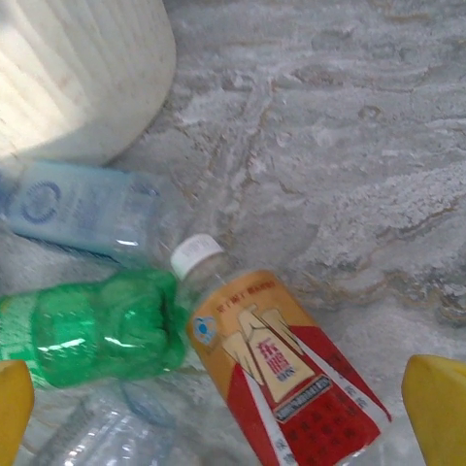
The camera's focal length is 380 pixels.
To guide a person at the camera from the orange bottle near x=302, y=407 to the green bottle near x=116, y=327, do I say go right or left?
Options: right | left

left

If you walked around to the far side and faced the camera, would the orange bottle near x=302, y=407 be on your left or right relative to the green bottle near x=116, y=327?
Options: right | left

left

